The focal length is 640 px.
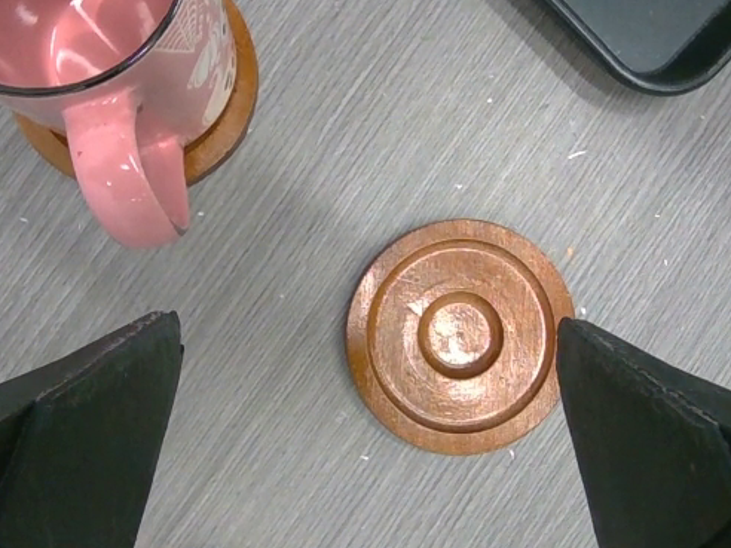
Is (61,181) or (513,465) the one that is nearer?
(61,181)

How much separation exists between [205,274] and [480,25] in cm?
17.8

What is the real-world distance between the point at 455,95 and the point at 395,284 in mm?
96

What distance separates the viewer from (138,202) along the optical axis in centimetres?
18.3

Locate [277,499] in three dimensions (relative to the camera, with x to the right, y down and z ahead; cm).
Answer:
(-4.1, 10.5, 30.3)

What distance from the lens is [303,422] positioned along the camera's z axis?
30.4 centimetres

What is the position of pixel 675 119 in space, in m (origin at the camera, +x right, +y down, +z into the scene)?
(0.157, -0.078, 0.318)

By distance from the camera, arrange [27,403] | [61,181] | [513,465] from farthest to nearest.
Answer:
[513,465] > [61,181] > [27,403]

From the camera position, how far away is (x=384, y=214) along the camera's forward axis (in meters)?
0.306

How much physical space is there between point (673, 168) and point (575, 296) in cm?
8.3

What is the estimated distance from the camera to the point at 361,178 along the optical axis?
30.4cm

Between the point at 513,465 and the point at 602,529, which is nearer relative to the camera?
the point at 602,529

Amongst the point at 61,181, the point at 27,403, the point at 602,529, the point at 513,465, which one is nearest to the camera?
the point at 27,403

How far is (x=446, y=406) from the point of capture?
0.984 feet

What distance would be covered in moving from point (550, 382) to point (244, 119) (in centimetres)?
18.7

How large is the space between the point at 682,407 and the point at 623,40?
0.276 m

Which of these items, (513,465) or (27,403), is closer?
(27,403)

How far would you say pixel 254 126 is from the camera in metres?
0.299

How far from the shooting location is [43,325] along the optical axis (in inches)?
11.49

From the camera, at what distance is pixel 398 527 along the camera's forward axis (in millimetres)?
309

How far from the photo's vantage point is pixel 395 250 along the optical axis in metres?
0.297

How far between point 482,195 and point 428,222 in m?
0.029

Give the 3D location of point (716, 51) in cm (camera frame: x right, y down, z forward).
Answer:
(17.0, -10.8, 30.1)
